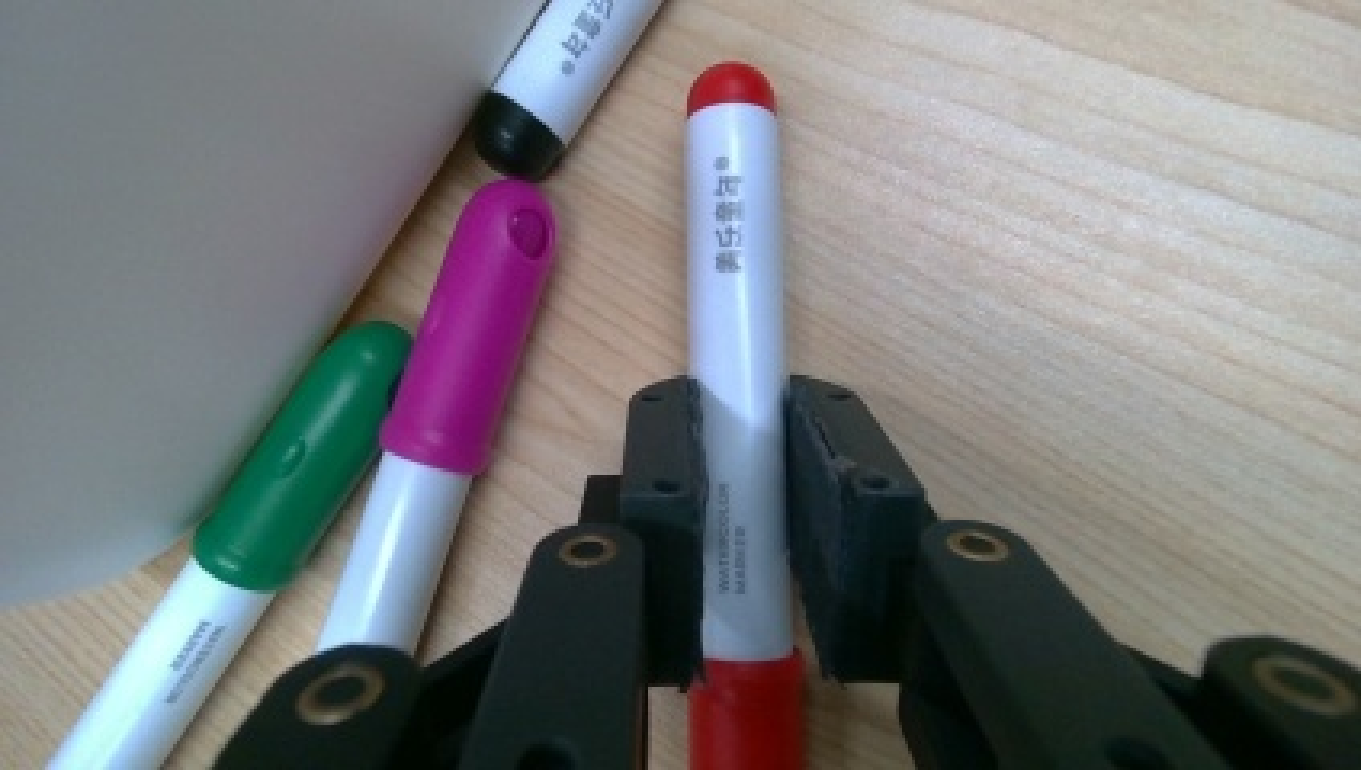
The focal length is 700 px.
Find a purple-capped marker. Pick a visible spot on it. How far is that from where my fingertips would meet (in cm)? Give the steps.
Where the fingertips would meet: pixel (734, 425), depth ≈ 11.2 cm
Purple-capped marker: pixel (438, 434), depth ≈ 10.5 cm
Forward = object depth - fingertip depth = 10.5 - 11.2 = -0.7 cm
Right of the fingertips ≈ -4.5 cm
Down from the fingertips ≈ 0.1 cm
Straight-line distance = sqrt(forward^2 + right^2 + down^2) = sqrt((-0.7)^2 + (-4.5)^2 + 0.1^2) = 4.6 cm
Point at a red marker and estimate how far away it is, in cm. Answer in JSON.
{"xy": [749, 694], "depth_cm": 8.3}
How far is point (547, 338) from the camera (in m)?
0.120
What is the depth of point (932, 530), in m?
0.070
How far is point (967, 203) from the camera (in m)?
0.113
